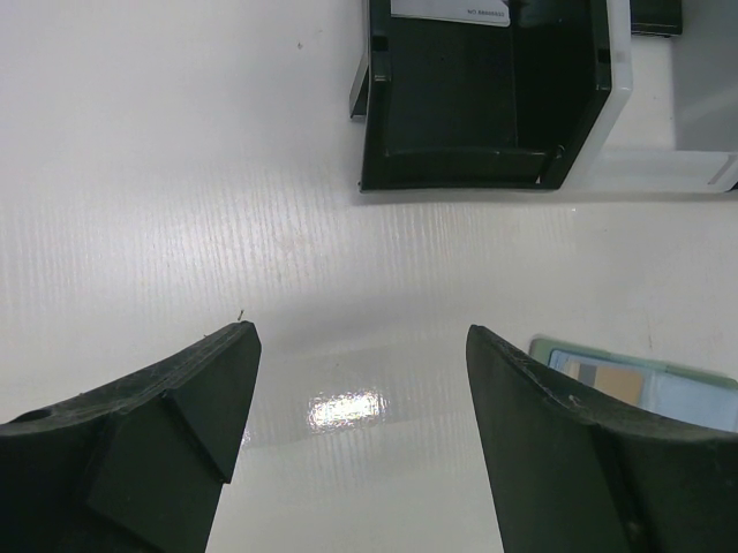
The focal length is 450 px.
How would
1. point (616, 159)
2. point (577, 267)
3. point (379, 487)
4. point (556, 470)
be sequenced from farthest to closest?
1. point (577, 267)
2. point (379, 487)
3. point (616, 159)
4. point (556, 470)

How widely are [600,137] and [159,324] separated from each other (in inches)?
10.21

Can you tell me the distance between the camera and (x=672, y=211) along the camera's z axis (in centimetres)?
31.1

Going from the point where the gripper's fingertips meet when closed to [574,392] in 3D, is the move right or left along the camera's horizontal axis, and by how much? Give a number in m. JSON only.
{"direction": "right", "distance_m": 0.044}

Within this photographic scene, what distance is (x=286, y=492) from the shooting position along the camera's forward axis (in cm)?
26.5

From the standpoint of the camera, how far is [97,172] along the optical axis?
250 millimetres

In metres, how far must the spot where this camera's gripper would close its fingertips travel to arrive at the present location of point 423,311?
0.14

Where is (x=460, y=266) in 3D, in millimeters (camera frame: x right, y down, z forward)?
(54, -9, 284)

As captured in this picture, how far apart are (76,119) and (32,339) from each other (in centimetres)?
12.4

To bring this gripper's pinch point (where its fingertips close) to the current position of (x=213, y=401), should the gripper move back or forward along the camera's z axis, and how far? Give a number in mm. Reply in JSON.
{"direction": "back", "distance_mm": 41}

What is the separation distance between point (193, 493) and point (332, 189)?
20.2 centimetres

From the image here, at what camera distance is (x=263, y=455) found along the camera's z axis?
10.35 inches

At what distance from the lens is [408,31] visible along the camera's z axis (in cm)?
27.6

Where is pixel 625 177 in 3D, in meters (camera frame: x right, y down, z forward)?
(0.145, -0.060, 0.259)

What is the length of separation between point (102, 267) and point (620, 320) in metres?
0.33

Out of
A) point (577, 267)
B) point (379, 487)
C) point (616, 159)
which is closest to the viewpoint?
point (616, 159)

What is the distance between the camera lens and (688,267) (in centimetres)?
31.3

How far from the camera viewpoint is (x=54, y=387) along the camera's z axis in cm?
24.5

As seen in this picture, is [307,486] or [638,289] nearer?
[307,486]

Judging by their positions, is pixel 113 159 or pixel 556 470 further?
pixel 113 159

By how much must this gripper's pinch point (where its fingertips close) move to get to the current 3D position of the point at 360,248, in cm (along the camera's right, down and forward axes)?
(-0.4, -3.6, 12.4)

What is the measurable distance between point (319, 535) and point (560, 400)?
0.24 meters

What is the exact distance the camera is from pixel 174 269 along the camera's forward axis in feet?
0.84

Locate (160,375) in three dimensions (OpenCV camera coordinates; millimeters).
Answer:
(-45, 20, 95)

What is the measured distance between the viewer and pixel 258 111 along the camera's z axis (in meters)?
0.27

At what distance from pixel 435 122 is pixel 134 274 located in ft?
0.65
